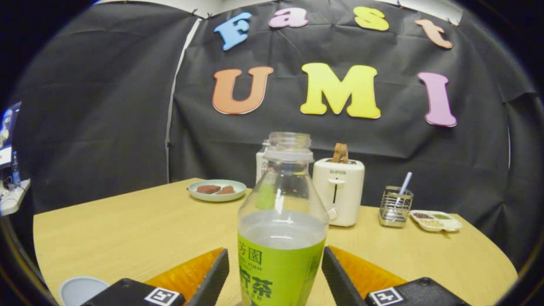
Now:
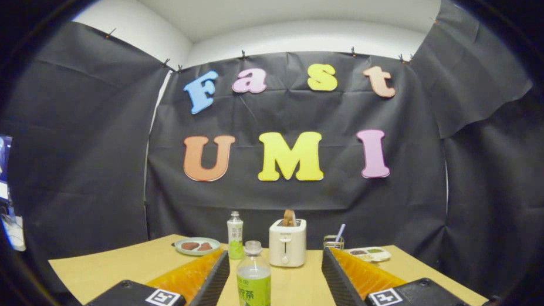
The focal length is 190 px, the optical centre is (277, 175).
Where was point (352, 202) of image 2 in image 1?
[413, 151]
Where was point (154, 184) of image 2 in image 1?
[179, 122]
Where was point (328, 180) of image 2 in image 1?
[386, 119]
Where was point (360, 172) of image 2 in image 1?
[423, 116]
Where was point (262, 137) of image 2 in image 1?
[305, 67]
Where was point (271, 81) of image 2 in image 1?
[313, 17]
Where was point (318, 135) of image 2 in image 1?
[373, 70]
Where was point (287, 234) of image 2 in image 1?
[340, 173]
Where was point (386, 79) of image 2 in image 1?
[440, 32]
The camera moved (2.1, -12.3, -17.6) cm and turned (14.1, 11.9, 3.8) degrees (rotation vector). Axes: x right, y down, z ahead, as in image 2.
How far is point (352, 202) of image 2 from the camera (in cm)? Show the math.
In image 1: (413, 151)
Lens distortion: too large to triangulate
Estimated depth ≈ 83.0 cm
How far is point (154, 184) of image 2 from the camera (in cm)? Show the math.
In image 1: (179, 122)
Lens distortion: too large to triangulate
Estimated depth ≈ 104.8 cm
